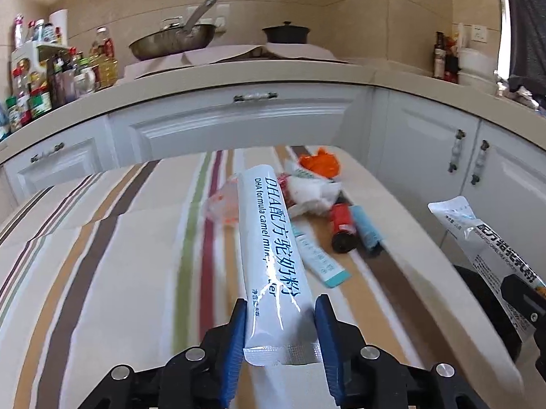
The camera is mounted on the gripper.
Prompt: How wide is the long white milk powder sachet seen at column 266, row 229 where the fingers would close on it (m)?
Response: Approx. 0.031 m.

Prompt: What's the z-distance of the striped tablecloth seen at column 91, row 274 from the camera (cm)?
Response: Approx. 20.1 cm.

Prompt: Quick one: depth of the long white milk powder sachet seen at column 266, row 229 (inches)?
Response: Approx. 5.5 in.

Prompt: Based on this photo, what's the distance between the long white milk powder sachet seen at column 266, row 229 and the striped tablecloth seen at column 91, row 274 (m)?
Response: Approx. 0.195 m.

